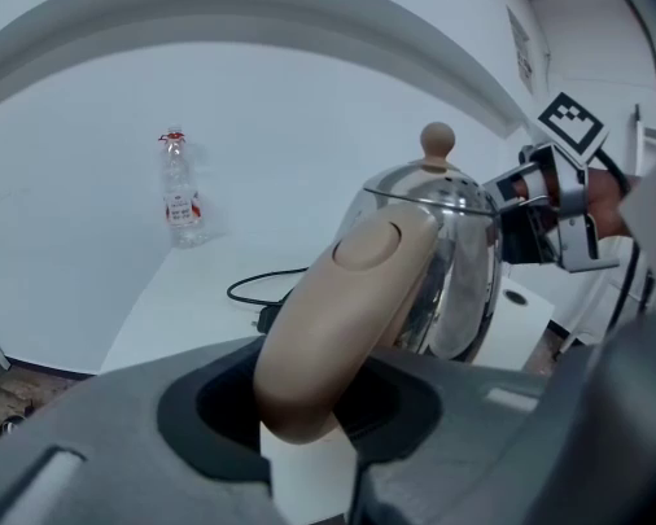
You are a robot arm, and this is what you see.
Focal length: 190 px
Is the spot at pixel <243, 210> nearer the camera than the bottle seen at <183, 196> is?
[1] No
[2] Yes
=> 1
